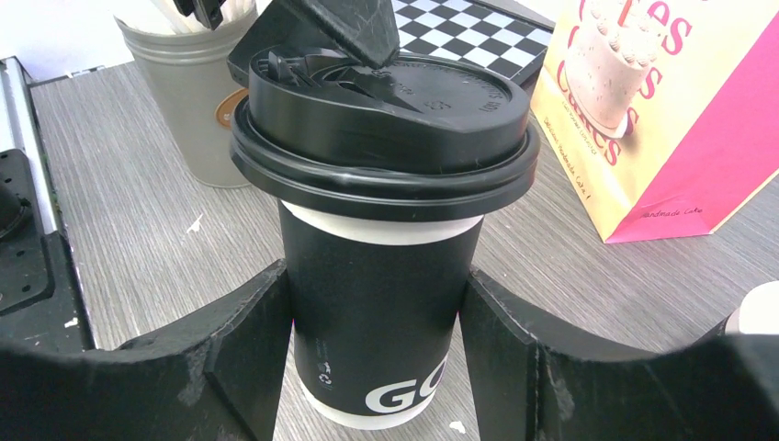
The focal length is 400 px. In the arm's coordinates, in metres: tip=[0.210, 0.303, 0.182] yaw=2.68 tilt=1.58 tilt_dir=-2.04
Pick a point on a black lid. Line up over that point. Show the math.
Black lid: at (396, 142)
Going straight down, the gripper lands at: (376, 273)
Gap right in the image ≈ 0.003 m
Gap up in the image ≈ -0.015 m, after correcting for the viewing angle (in raw pixels, the point is above the landing spot)
Image right, in the arm's axes = (cos(yaw), sin(yaw)) = (cos(2.68), sin(2.68)) = (-0.895, 0.445)
Image up, in the arm's axes = (-sin(yaw), cos(yaw)) = (-0.445, -0.895)
Move = gap right · image right + gap up · image up = 0.003 · (-0.895, 0.445) + (-0.015) · (-0.445, -0.895) = (0.004, 0.015) m
Target = tip + move = (0.210, 0.303) + (0.004, 0.015) = (0.214, 0.318) m
Length of the move = √(0.004² + 0.015²) = 0.016 m
Lined up to begin with (within 0.02 m)? 0.016 < 0.02, so yes
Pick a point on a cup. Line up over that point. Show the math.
Cup: at (182, 59)
Going straight down, the gripper lands at: (376, 273)
Gap right in the image ≈ -0.142 m
Gap up in the image ≈ 0.195 m
Image right, in the arm's axes = (cos(yaw), sin(yaw)) = (cos(2.68), sin(2.68)) = (-0.895, 0.445)
Image up, in the arm's axes = (-sin(yaw), cos(yaw)) = (-0.445, -0.895)
Move = gap right · image right + gap up · image up = -0.142 · (-0.895, 0.445) + 0.195 · (-0.445, -0.895) = (0.040, -0.238) m
Target = tip + move = (0.210, 0.303) + (0.040, -0.238) = (0.250, 0.065) m
Length of the move = √(0.040² + (-0.238)²) = 0.241 m
Lined up to begin with (within 0.02 m)? 0.241 ≥ 0.02, so no
